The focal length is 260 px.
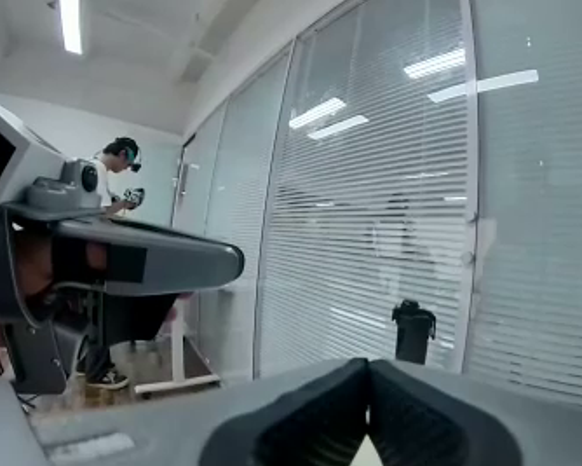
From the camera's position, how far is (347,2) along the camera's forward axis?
111.4 centimetres

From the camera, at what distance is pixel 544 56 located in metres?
0.398

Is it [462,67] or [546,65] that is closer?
[546,65]

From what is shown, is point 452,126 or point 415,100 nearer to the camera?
point 452,126

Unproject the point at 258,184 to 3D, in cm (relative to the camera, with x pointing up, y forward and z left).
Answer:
(28.5, 156.2, 19.3)

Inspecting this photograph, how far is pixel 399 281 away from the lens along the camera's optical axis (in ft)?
2.400

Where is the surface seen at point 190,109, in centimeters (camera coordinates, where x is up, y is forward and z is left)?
(180.6, 375.4, 155.0)

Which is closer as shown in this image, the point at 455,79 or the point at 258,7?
the point at 455,79

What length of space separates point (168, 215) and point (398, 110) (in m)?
3.496

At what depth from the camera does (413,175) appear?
2.381 ft

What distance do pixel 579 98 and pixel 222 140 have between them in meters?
2.369

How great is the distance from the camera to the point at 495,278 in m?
0.502

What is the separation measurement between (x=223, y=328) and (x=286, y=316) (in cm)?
78.8

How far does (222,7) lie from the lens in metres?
2.297

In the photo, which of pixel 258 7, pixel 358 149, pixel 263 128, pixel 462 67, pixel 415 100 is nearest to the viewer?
pixel 462 67

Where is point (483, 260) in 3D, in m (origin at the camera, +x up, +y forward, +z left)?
(-0.073, 0.532, -0.469)

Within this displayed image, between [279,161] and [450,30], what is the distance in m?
0.997

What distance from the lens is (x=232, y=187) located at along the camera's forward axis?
6.231ft

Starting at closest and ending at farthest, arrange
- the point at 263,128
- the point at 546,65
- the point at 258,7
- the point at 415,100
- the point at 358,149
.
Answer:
the point at 546,65, the point at 415,100, the point at 358,149, the point at 263,128, the point at 258,7

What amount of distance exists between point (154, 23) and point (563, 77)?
12.013 feet

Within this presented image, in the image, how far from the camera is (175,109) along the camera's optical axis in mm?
3760

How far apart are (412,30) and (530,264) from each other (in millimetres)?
925

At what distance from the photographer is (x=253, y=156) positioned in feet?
5.542
